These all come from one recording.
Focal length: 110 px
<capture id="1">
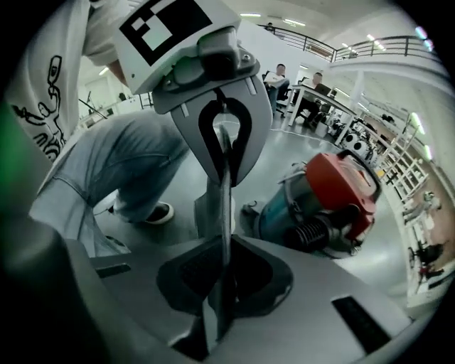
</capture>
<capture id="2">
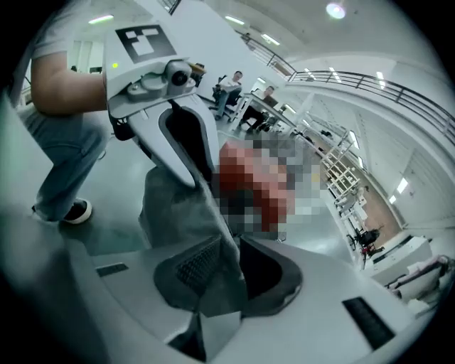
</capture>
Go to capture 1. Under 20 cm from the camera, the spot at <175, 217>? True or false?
False

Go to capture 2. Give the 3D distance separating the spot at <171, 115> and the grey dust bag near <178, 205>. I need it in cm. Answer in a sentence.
It's about 10.5 cm.

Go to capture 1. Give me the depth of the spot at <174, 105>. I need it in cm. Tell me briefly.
8.4 cm from the camera.

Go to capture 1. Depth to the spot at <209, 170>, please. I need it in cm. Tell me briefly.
Around 12.1 cm.

